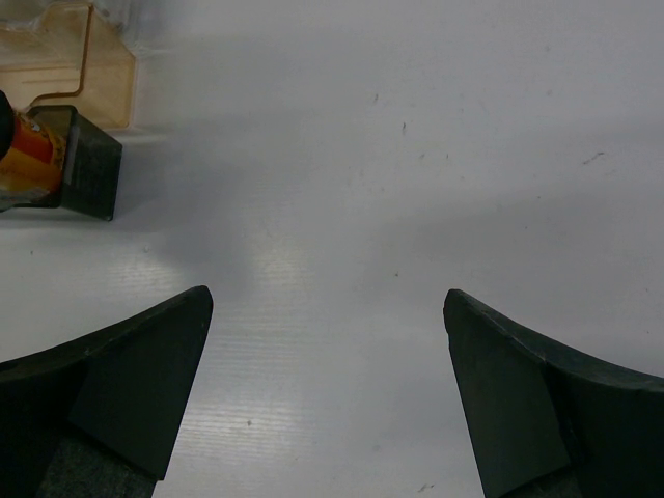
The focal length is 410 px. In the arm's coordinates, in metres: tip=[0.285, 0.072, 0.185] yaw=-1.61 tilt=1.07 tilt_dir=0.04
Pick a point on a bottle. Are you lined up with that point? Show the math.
Bottle: pixel (31, 149)
Where the gripper would land, going straight down: (365, 313)
Error right in the picture: about -0.217 m
Error up in the picture: about 0.105 m
Picture right, in the arm's axes = (cos(yaw), sin(yaw)) = (cos(-1.61), sin(-1.61)) = (-0.039, -0.999)
Picture up, in the arm's axes = (-sin(yaw), cos(yaw)) = (0.999, -0.039)
Move = error right * picture right + error up * picture up = -0.217 * (-0.039, -0.999) + 0.105 * (0.999, -0.039) = (0.113, 0.213) m
New position = tip + move = (0.285, 0.072) + (0.113, 0.213) = (0.398, 0.285) m
Length of the move = sqrt(0.113^2 + 0.213^2) = 0.241 m
Lined up (within 0.02 m)? 0.241 >= 0.02, so no
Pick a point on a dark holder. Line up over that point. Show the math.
Dark holder: pixel (93, 155)
Where the gripper would land, going straight down: (365, 313)
Error right in the picture: about -0.214 m
Error up in the picture: about 0.124 m
Picture right, in the arm's axes = (cos(yaw), sin(yaw)) = (cos(-1.61), sin(-1.61)) = (-0.039, -0.999)
Picture up, in the arm's axes = (-sin(yaw), cos(yaw)) = (0.999, -0.039)
Move = error right * picture right + error up * picture up = -0.214 * (-0.039, -0.999) + 0.124 * (0.999, -0.039) = (0.132, 0.209) m
New position = tip + move = (0.285, 0.072) + (0.132, 0.209) = (0.417, 0.281) m
Length of the move = sqrt(0.132^2 + 0.209^2) = 0.247 m
Lined up to begin with (within 0.02 m)? 0.247 >= 0.02, so no
